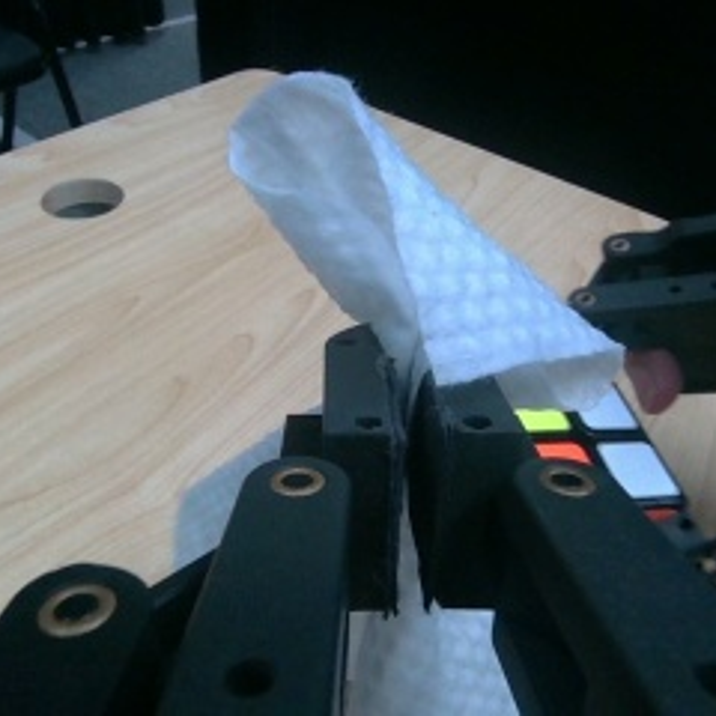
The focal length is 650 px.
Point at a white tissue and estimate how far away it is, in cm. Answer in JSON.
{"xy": [466, 320], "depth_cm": 9.5}
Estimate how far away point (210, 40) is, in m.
1.353
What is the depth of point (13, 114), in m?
1.286
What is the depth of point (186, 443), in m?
0.270
